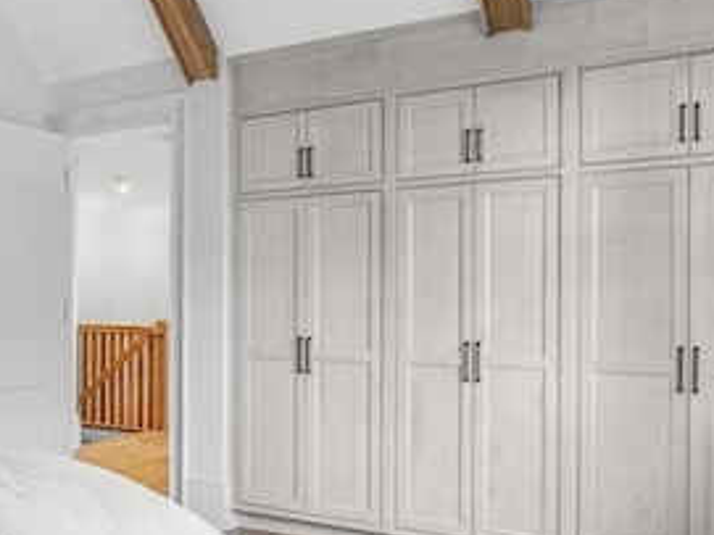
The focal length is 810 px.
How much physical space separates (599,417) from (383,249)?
1.16m

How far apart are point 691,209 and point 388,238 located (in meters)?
1.21

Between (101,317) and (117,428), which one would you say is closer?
(117,428)

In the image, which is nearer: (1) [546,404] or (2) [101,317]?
(1) [546,404]

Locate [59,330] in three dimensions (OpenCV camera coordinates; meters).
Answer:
(-1.66, 0.35, 4.28)

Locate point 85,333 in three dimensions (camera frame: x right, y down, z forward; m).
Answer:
(-2.62, 0.63, 7.42)

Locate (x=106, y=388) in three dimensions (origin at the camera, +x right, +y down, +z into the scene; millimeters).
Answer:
(-2370, 1147, 7289)

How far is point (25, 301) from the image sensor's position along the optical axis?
13.4 ft

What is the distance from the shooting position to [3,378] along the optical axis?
155 inches

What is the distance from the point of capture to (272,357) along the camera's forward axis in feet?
13.2

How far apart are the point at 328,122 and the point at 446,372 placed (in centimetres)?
131

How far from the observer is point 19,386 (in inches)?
158

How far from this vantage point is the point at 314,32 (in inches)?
154

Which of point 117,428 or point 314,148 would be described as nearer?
point 314,148

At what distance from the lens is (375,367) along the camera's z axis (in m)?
3.79

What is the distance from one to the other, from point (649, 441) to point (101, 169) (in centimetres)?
596

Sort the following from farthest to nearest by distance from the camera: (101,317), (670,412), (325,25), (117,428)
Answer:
(101,317), (117,428), (325,25), (670,412)

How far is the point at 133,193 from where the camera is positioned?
8949mm

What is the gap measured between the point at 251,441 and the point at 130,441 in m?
2.87

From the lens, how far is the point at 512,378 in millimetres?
3527

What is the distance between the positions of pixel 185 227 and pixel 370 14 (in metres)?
1.37

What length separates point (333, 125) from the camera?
393cm

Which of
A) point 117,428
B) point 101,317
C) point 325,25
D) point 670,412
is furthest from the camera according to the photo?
point 101,317
